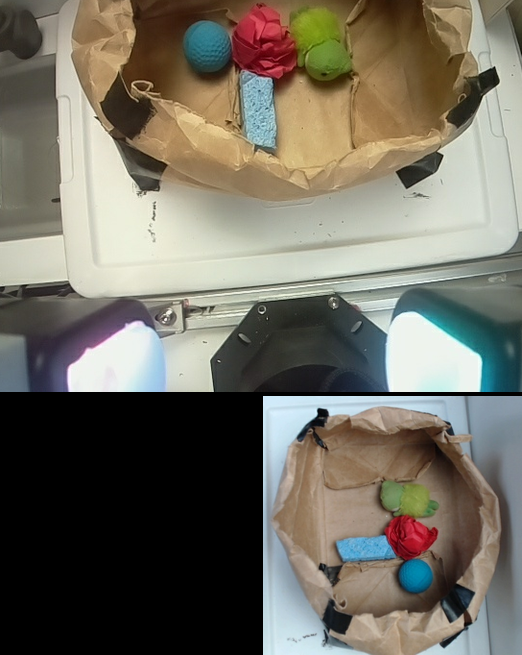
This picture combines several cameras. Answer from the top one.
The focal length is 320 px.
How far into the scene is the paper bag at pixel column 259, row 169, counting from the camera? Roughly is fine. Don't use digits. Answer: sixteen centimetres
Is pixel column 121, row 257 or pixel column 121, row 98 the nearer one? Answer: pixel column 121, row 98
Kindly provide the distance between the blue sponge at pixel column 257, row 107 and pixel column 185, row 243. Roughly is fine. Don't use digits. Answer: thirteen centimetres
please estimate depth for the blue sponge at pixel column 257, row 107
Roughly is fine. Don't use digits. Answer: twenty-seven centimetres
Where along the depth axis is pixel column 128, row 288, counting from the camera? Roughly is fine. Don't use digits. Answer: twenty-eight centimetres
